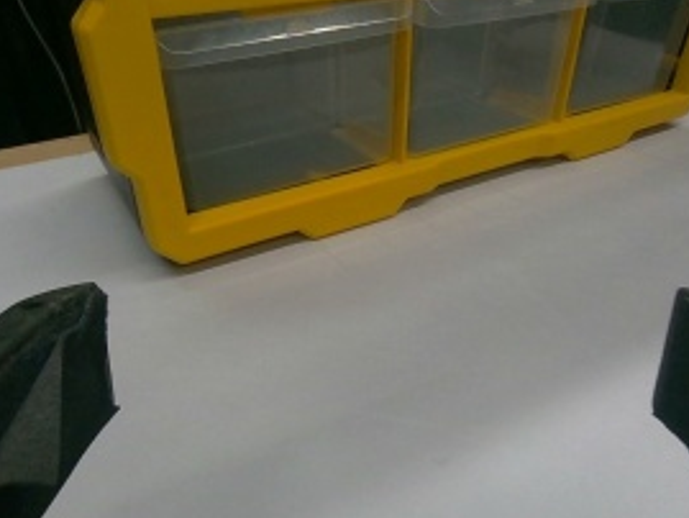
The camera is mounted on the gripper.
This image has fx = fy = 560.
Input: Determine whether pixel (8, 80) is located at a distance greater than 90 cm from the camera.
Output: yes
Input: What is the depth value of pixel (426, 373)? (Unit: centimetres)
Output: 20.3 cm
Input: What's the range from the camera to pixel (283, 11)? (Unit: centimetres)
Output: 22.5 cm
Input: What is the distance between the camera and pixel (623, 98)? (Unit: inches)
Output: 15.1 in
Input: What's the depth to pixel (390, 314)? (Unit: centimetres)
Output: 23.3 cm
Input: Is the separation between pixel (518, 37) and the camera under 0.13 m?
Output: no
